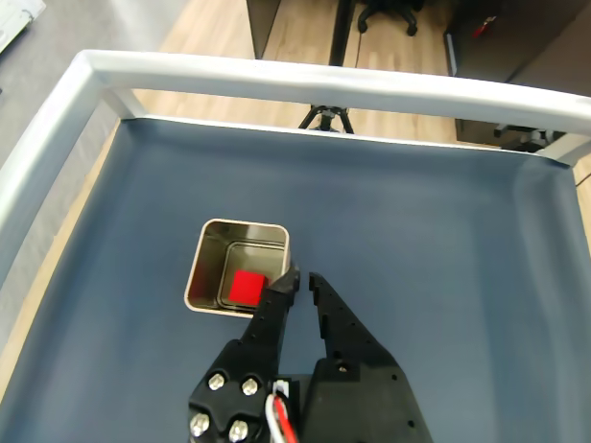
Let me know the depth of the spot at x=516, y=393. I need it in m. Around 0.230m.
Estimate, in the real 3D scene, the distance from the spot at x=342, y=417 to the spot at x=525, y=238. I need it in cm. I get 34.1cm.
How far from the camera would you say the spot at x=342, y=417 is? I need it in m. 0.067m or so.
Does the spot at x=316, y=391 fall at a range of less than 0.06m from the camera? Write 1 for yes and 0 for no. 0
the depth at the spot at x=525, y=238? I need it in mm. The depth is 283mm.
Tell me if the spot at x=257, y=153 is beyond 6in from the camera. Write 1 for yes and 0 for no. 1
